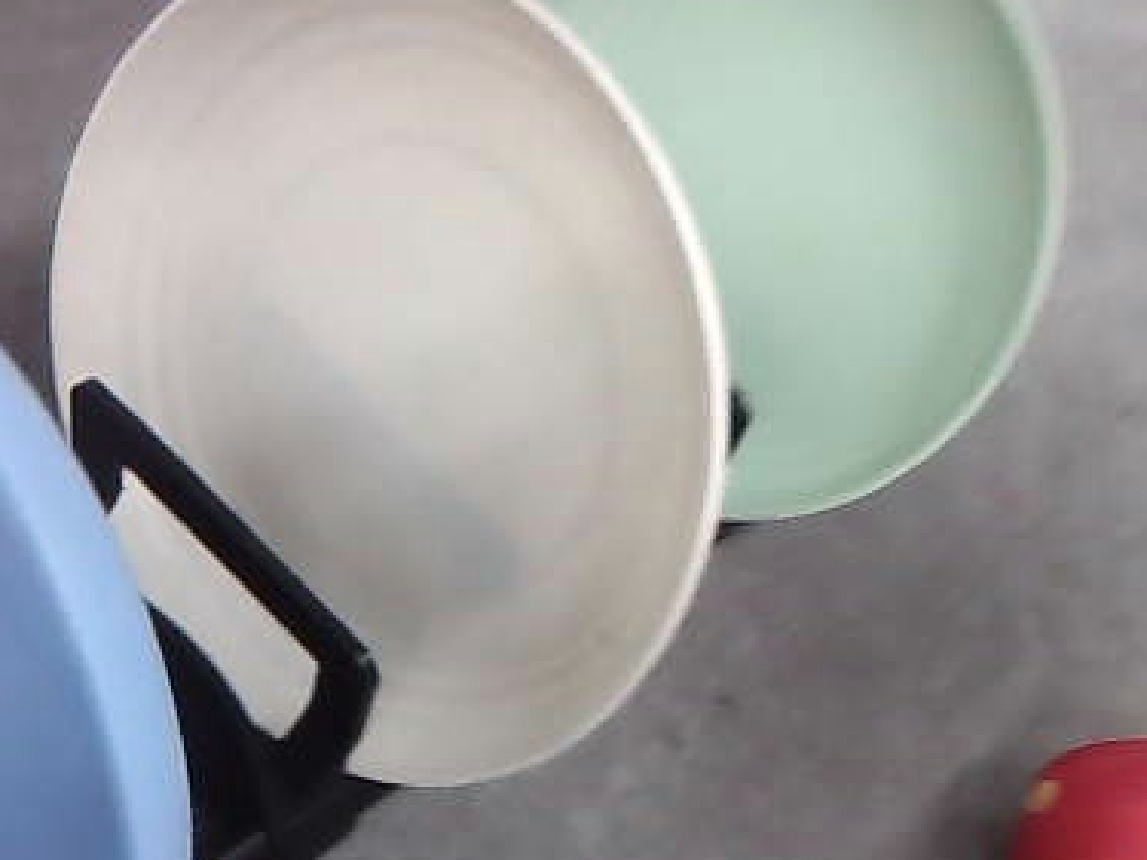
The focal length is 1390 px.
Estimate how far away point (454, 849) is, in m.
0.436
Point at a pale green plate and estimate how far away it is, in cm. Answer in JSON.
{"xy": [824, 50], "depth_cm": 43.9}
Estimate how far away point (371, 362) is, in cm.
37.8
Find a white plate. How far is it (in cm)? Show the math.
Pixel: (380, 258)
Opposite edges: (163, 15), (659, 653)
Size in pixels = √((659 - 163)² + (653 - 15)²) = 808 px
True size ≈ 21.1 cm
Distance from the camera = focal length · true size / size in pixels = 1390 · 21.1 / 808 = 36.3 cm
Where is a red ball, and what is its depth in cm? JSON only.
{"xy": [1142, 833], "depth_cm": 40.5}
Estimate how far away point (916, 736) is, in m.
0.519
